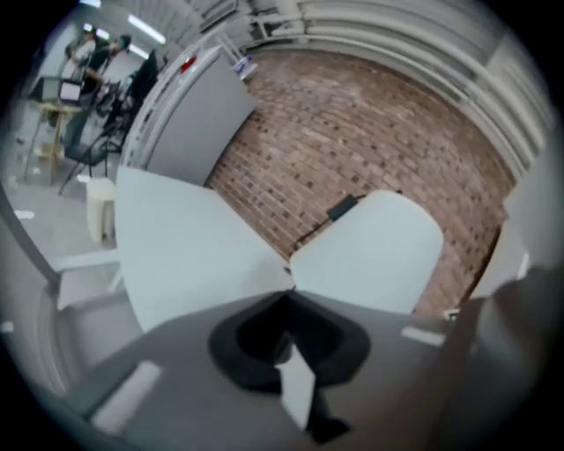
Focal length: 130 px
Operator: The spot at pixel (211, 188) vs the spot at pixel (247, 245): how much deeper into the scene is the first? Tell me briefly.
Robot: 49.8 centimeters behind.
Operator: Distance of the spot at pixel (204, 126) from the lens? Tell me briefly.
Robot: About 68.1 centimeters.
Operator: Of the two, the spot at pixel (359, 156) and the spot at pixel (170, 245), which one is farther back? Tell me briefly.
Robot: I think the spot at pixel (359, 156).
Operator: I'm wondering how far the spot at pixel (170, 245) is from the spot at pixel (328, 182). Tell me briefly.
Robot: 76.5 centimeters
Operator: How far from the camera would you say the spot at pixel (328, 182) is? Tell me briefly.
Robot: 72.0 centimeters or so.
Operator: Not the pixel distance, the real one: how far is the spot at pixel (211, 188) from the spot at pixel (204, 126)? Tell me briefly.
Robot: They're about 50.9 centimeters apart.
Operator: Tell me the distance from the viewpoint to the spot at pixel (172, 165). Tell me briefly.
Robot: 68.2 centimeters, roughly.
